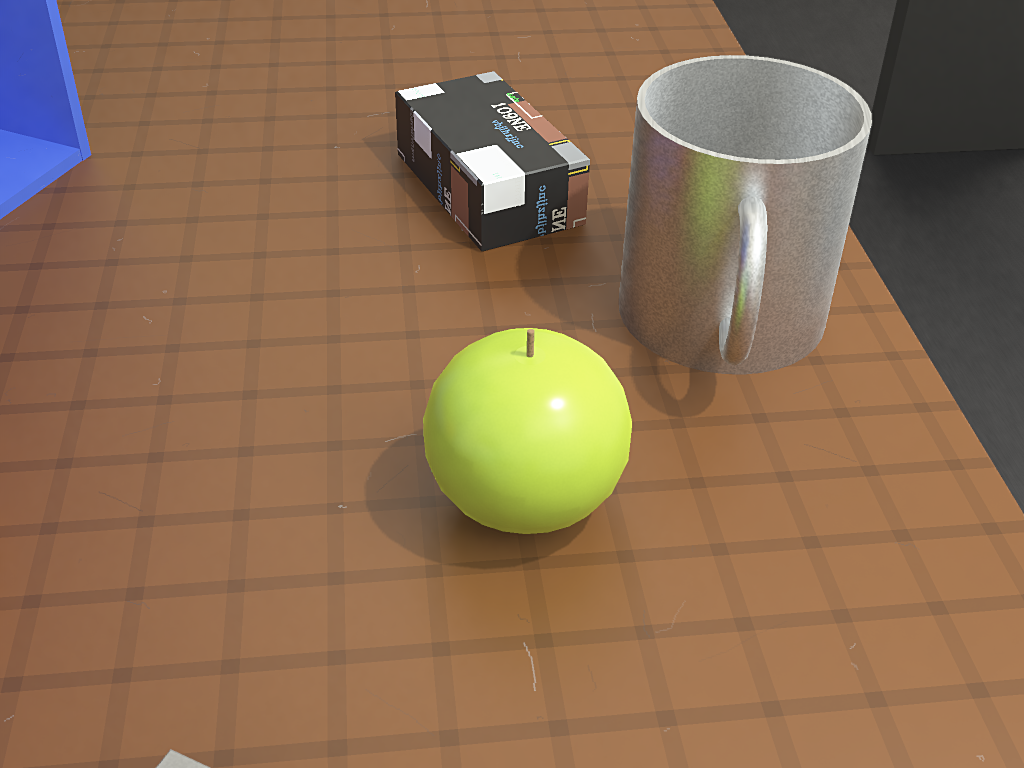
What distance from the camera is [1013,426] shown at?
1.743 metres

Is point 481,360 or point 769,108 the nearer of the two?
point 481,360

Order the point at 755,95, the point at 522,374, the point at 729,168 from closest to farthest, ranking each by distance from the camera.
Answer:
the point at 522,374 → the point at 729,168 → the point at 755,95

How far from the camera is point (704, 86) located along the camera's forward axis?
52.2 cm

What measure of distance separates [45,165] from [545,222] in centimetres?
25.7

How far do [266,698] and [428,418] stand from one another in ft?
0.346

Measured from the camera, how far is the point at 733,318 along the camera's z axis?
1.483 ft

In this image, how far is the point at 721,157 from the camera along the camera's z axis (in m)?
0.451

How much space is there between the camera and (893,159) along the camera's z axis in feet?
7.638

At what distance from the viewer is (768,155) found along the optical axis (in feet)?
1.775

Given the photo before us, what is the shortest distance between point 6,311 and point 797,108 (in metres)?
0.353

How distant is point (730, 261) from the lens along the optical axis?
0.477 meters

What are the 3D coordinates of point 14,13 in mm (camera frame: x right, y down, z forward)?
(-242, -180, 596)

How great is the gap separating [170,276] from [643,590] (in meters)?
0.272

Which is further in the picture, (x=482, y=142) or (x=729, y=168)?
(x=482, y=142)

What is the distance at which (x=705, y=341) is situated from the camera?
504mm

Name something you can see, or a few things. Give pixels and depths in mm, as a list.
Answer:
- box (492,160): 571 mm

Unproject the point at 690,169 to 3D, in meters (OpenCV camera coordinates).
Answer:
(0.067, -0.081, 0.461)
